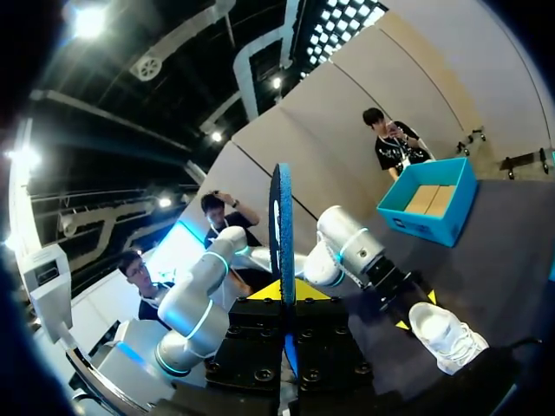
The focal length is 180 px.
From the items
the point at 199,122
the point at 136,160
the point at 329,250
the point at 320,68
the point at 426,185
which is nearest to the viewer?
the point at 329,250

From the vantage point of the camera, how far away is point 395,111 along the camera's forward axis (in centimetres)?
153.9

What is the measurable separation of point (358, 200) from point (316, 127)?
89.7cm

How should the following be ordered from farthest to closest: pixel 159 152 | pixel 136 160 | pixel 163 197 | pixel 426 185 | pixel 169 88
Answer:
pixel 163 197 > pixel 159 152 > pixel 136 160 > pixel 169 88 > pixel 426 185

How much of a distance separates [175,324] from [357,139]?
6.666 feet

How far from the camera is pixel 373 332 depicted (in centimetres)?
45.8

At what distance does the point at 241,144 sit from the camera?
5.124 feet

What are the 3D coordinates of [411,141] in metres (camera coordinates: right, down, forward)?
(1.123, -0.661, 1.322)

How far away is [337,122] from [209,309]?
192.7 centimetres

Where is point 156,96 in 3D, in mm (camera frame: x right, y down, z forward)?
(-3148, -2753, 2766)

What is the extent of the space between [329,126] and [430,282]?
1740 millimetres

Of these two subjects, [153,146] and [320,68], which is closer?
[320,68]

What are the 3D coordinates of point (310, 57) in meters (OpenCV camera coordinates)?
(0.653, -5.069, 4.318)

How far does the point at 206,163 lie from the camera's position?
5.671 m

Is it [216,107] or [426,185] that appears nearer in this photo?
[426,185]

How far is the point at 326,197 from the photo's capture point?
5.815 feet

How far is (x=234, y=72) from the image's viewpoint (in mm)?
3827

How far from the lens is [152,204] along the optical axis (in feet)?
16.888

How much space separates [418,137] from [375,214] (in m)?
1.091

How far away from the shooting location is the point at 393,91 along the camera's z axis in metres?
1.437

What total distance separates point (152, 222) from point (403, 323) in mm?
7208

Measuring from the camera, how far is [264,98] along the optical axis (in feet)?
16.959

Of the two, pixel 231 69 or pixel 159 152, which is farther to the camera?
pixel 159 152
